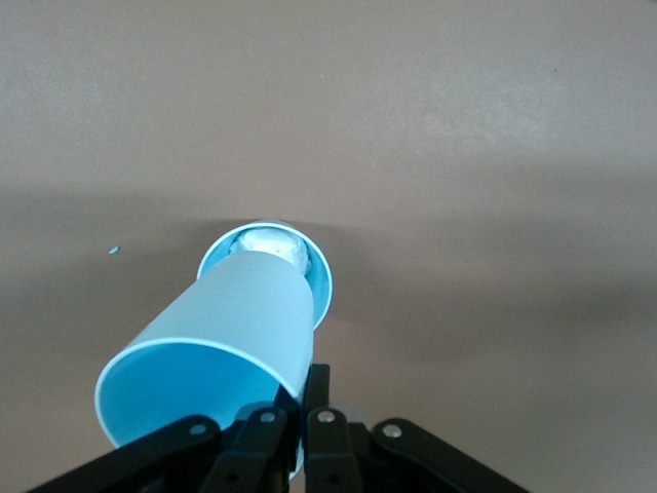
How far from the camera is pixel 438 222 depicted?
312 millimetres

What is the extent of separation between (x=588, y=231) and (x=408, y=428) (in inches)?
11.70

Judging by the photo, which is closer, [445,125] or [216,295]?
[216,295]

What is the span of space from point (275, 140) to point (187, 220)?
0.285 feet

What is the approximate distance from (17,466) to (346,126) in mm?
377

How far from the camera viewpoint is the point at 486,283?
1.078 feet

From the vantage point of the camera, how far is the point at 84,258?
28.9 centimetres

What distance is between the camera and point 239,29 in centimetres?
26.5

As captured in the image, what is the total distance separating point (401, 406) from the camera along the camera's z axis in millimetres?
347

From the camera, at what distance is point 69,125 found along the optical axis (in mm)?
268

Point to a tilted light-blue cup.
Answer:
[215,349]

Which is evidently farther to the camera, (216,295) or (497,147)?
(497,147)

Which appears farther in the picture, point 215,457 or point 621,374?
point 621,374

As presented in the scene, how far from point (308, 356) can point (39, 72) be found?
0.263 metres

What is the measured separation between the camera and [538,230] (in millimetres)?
323

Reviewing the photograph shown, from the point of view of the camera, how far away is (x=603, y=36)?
11.52 inches

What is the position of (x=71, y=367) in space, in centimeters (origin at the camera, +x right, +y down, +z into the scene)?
(-20.3, 9.1, 30.7)

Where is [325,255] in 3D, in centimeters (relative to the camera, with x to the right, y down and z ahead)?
(-0.4, 0.3, 30.8)
